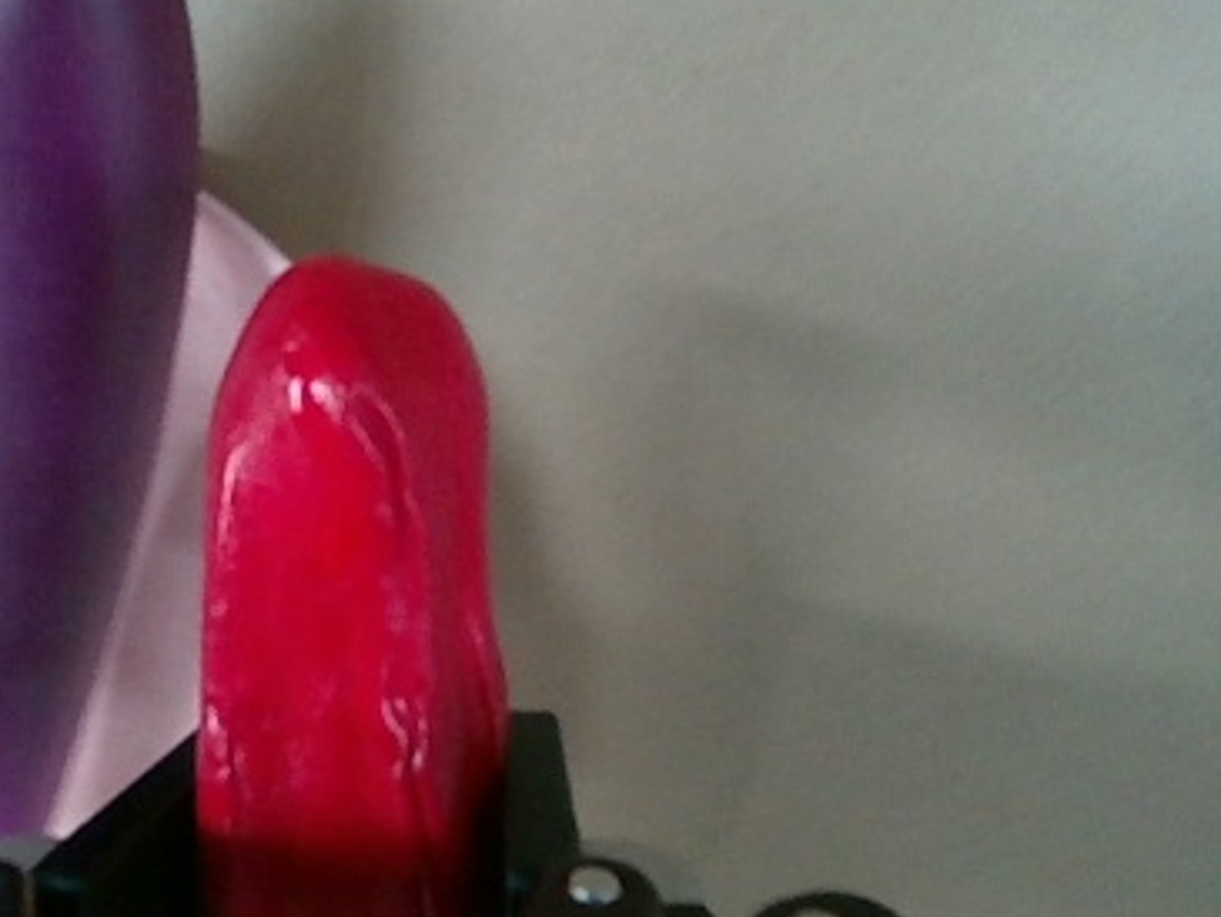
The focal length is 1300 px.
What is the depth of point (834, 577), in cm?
23.0
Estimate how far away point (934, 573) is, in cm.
22.6
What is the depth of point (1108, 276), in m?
0.212
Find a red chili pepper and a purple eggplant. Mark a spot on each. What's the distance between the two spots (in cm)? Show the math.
Red chili pepper: at (352, 677), depth ≈ 12.1 cm
Purple eggplant: at (61, 102), depth ≈ 14.3 cm
Gap in the image plane ≈ 6.7 cm
Depth gap = 14.3 - 12.1 = 2.2 cm
Total distance = sqrt(gap in the image plane^2 + depth gap^2) = sqrt(6.7^2 + 2.2^2) = 7.1 cm
